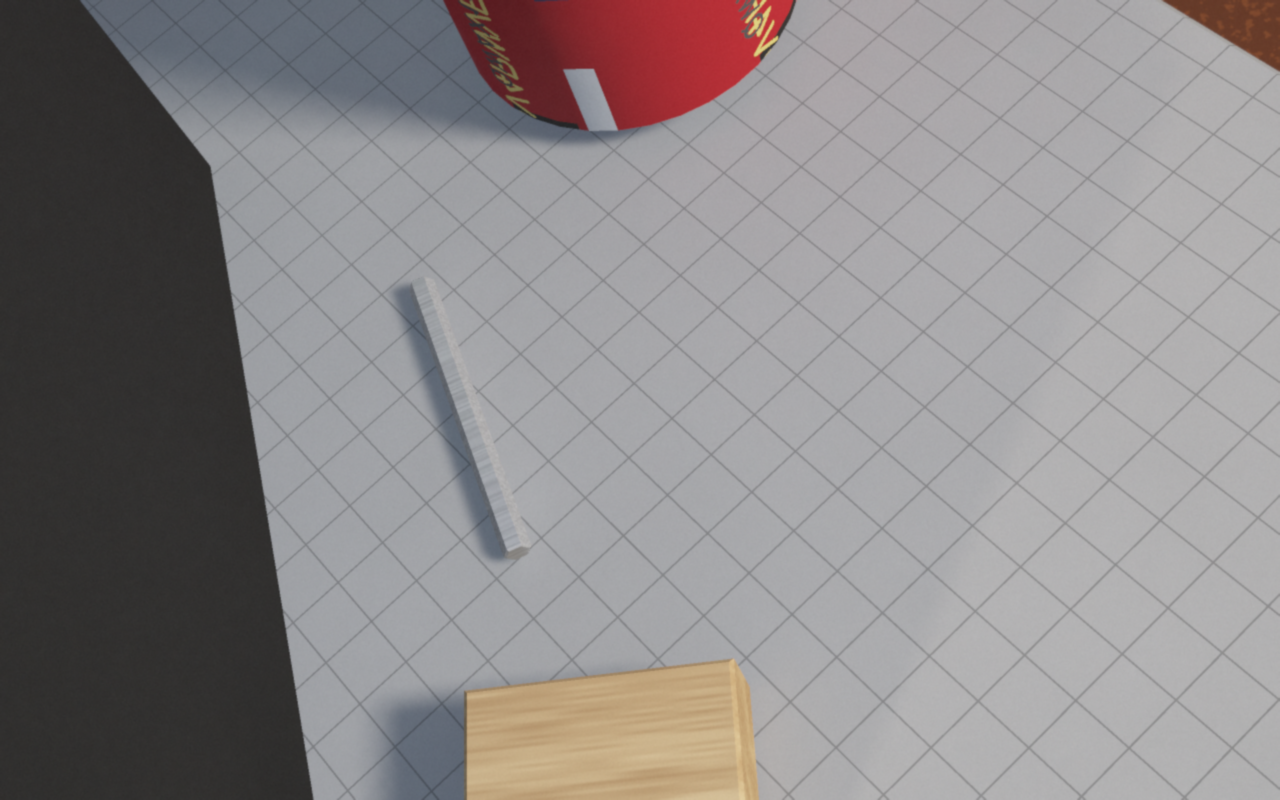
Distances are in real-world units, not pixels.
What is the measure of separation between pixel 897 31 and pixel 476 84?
86 mm

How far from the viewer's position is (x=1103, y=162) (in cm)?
29.6

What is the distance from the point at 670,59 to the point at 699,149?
23 mm

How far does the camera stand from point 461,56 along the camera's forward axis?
342mm

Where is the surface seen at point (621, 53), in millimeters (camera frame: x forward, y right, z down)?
(296, -3, -63)

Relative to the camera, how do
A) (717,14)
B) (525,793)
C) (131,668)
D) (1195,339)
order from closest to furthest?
(131,668) < (525,793) < (1195,339) < (717,14)

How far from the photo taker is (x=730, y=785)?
0.800 feet

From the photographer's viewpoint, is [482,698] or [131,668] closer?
[131,668]

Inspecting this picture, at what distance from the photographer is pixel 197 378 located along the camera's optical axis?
0.953 ft

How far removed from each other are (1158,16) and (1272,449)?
0.091 m

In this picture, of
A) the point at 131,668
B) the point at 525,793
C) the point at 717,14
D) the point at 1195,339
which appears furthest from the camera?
the point at 717,14

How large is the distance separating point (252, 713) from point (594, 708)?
0.055m

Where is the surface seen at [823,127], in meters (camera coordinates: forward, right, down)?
(0.314, 0.035, -0.052)

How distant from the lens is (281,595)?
294mm

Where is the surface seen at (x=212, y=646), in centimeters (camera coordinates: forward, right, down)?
(25.5, -6.7, 3.8)

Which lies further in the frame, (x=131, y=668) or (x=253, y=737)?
(x=253, y=737)

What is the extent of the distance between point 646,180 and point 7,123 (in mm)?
120

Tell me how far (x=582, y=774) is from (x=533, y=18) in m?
0.131

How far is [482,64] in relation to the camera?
1.047 ft

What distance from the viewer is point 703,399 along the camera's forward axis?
0.961 ft

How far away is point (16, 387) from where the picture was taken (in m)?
0.219

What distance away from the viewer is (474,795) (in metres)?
0.252
